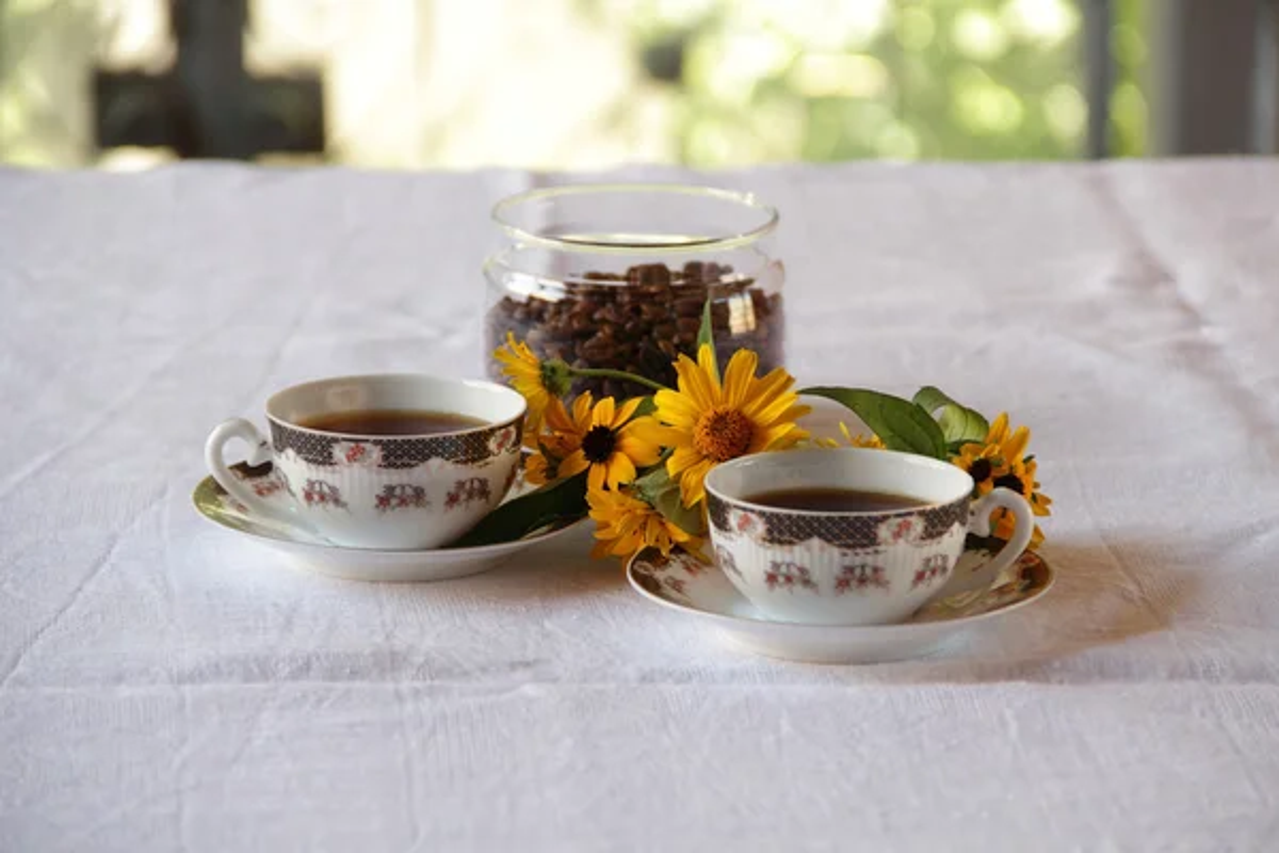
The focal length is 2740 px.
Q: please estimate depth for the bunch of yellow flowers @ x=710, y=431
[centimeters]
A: ~97.8 cm
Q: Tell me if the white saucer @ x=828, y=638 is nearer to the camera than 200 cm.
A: yes
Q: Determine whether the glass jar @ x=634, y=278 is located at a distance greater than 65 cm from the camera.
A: yes
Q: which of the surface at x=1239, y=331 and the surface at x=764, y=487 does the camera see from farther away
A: the surface at x=1239, y=331
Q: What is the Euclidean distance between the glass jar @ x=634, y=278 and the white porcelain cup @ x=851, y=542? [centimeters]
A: ~26.1 cm
